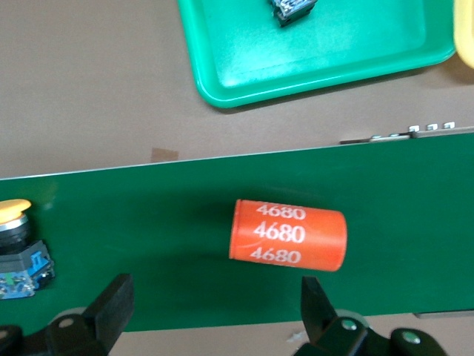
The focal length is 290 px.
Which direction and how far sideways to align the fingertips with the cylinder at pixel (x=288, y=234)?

right 4.0 cm

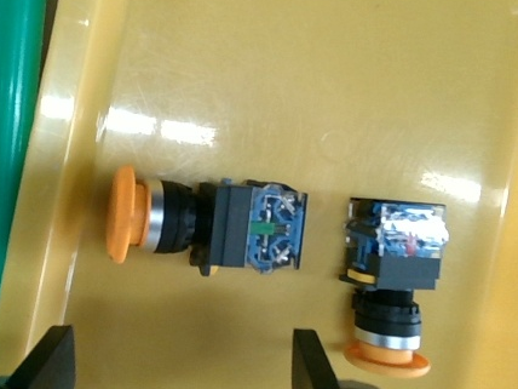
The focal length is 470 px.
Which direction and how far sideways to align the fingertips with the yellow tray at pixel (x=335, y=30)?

right 6.8 cm

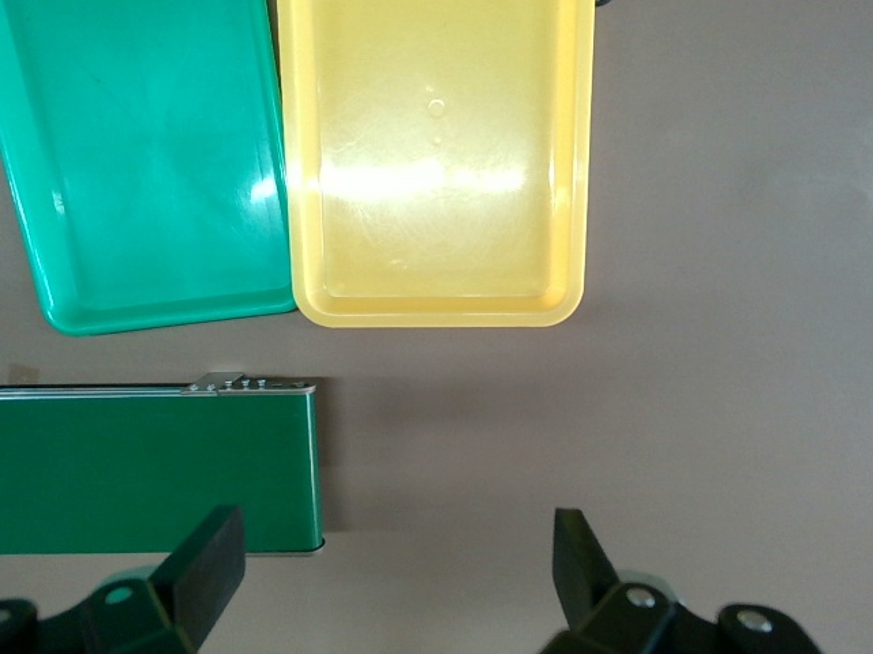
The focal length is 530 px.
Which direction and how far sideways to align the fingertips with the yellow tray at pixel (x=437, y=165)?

right 1.1 cm

